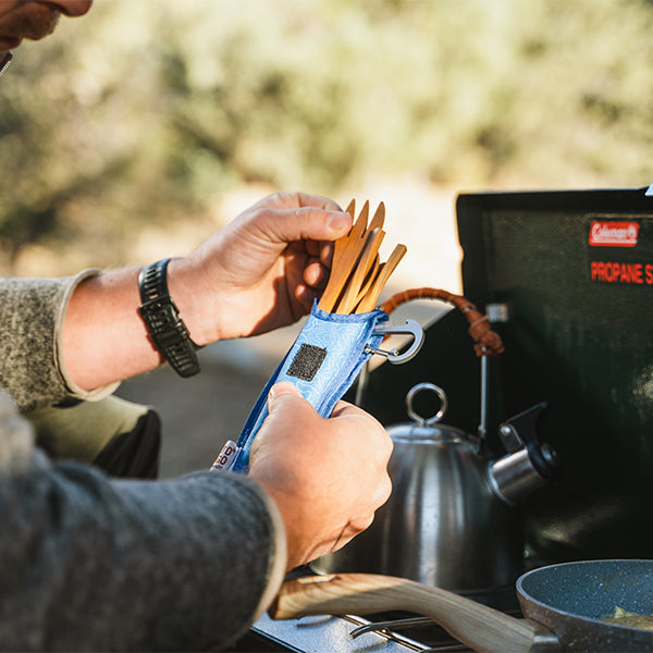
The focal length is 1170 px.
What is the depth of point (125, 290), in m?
1.085
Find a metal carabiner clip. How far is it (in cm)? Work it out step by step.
Pixel: (399, 331)
Opposite edges: (365, 349), (423, 333)
Size in pixels = √((423 - 365)² + (349 - 333)²) = 60 px
Real size ≈ 4.7 cm
Depth = focal length · real size / size in pixels = 1170 · 4.7 / 60 = 91.7 cm
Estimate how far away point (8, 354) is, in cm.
103.8
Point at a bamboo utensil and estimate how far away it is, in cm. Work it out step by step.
Pixel: (359, 265)
Opposite edges: (343, 313), (381, 202)
Size in pixels = √((381 - 343)² + (313 - 202)²) = 117 px
Real size ≈ 9.1 cm
Depth = focal length · real size / size in pixels = 1170 · 9.1 / 117 = 91.0 cm
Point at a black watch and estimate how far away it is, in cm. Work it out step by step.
Pixel: (165, 321)
Opposite edges: (146, 267), (187, 376)
Size in pixels = √((187 - 146)² + (376 - 267)²) = 116 px
Real size ≈ 10.7 cm
Depth = focal length · real size / size in pixels = 1170 · 10.7 / 116 = 107.9 cm
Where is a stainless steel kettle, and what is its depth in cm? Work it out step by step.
Pixel: (451, 505)
Opposite edges: (320, 573), (542, 407)
Size in pixels = √((542 - 320)² + (573 - 407)²) = 277 px
Real size ≈ 23.1 cm
Depth = focal length · real size / size in pixels = 1170 · 23.1 / 277 = 97.6 cm
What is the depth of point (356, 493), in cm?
77.7
